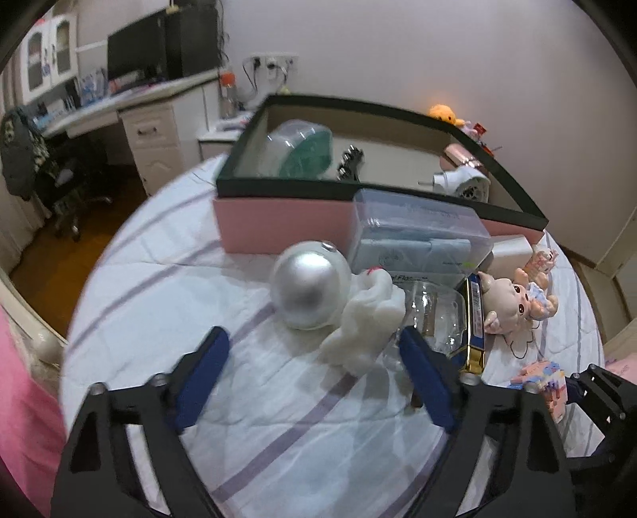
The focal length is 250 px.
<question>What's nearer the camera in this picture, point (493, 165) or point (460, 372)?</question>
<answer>Point (460, 372).</answer>
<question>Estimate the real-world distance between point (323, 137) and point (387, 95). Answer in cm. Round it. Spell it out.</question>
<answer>One hundred fourteen centimetres.</answer>
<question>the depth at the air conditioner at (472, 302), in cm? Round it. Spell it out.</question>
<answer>No air conditioner visible.</answer>
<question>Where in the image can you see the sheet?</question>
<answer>(279, 418)</answer>
